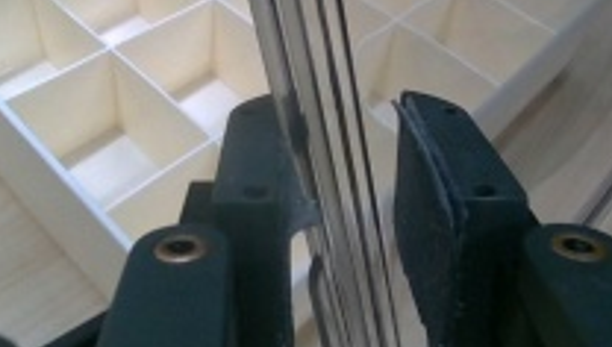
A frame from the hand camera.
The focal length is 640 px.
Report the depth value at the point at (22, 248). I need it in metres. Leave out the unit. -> 0.247
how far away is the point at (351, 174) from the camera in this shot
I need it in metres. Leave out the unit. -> 0.087
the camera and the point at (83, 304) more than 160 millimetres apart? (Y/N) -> Y
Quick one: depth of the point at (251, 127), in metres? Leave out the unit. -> 0.095
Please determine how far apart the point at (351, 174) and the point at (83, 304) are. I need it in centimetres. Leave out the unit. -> 18.1
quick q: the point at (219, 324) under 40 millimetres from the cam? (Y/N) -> N
